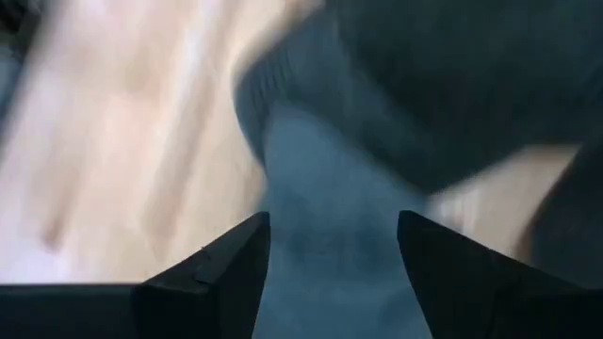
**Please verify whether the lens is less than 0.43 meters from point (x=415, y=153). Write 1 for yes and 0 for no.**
1

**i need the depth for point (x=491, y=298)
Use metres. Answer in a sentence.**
The distance between the lens and point (x=491, y=298) is 0.06 meters.

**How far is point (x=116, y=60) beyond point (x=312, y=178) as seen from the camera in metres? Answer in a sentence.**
Relative to point (x=312, y=178), point (x=116, y=60) is further back by 0.06 meters.

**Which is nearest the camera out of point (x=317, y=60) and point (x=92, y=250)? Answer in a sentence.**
Comparing point (x=317, y=60) with point (x=92, y=250), the nearer to the camera is point (x=317, y=60).

